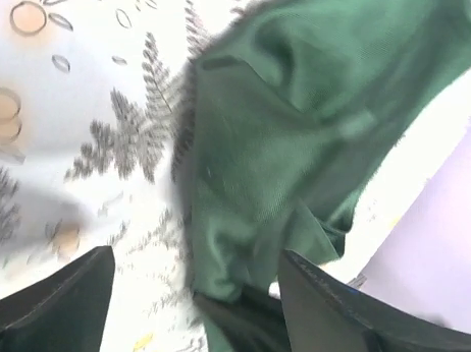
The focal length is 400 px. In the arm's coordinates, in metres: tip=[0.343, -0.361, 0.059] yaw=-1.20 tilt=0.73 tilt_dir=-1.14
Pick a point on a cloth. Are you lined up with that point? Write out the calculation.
Cloth: pixel (311, 89)
Spot straight below the gripper: (137, 203)
Offset right in the picture ≈ 0.091 m
Offset up in the picture ≈ 0.024 m
Picture right, in the arm's axes = (cos(yaw), sin(yaw)) = (cos(-1.20), sin(-1.20)) = (0.362, -0.932)
Picture up, in the arm's axes = (-sin(yaw), cos(yaw)) = (0.932, 0.362)
Move = offset right × picture right + offset up × picture up = 0.091 × (0.362, -0.932) + 0.024 × (0.932, 0.362) = (0.055, -0.076) m
Target = tip + move = (0.343, -0.361) + (0.055, -0.076) = (0.398, -0.437) m
Length of the move = √(0.055² + (-0.076)²) = 0.094 m
Lined up (within 0.02 m)? 0.094 ≥ 0.02, so no
